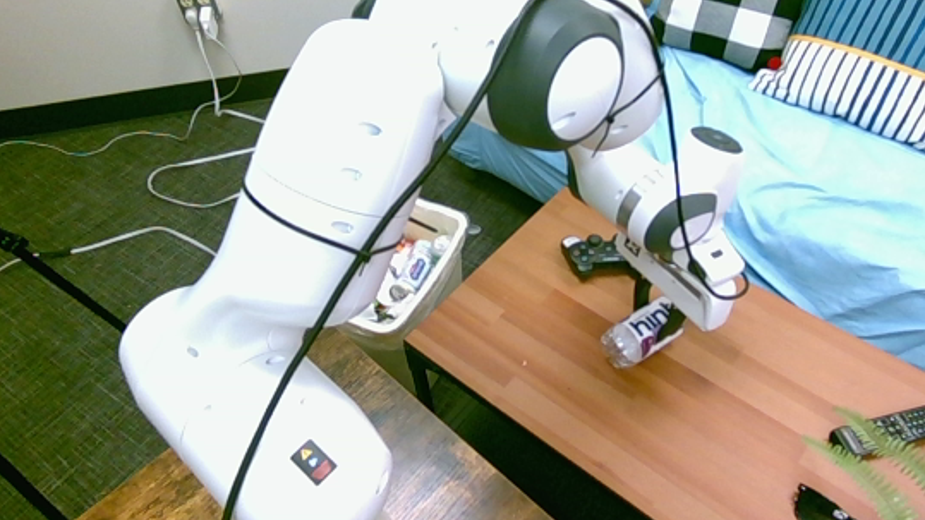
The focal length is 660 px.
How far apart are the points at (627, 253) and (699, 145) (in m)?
0.252
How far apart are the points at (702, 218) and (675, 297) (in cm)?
18.4
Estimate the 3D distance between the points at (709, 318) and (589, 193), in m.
0.239
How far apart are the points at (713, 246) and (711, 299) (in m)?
0.070
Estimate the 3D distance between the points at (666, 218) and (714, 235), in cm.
14.3
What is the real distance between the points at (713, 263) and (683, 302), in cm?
8.7
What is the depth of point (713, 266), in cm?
85.3
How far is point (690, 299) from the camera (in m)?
0.905
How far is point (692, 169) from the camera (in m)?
0.782
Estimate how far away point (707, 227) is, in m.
0.805
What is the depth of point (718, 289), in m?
0.865
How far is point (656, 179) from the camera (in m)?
0.779
